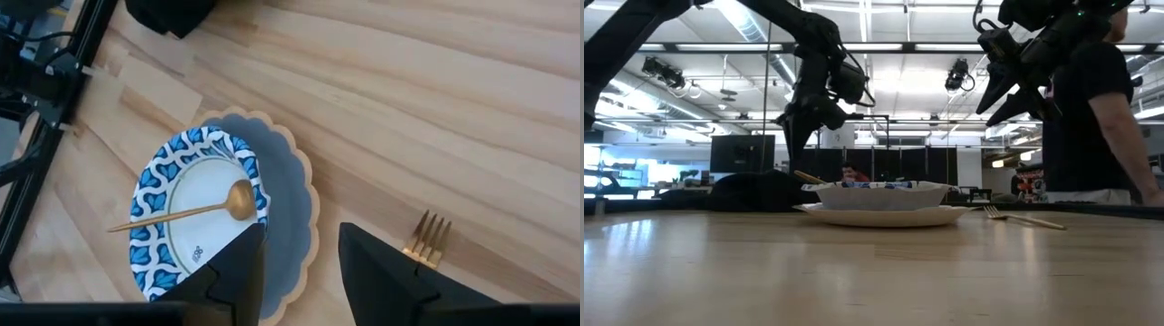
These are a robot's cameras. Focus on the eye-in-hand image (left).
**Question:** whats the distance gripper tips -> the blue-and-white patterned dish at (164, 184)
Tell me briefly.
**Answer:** Measured from the fingertips, the blue-and-white patterned dish at (164, 184) is 28.1 centimetres away.

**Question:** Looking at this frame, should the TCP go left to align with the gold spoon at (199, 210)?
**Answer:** Yes

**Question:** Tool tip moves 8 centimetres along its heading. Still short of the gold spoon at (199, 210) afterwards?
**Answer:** Yes

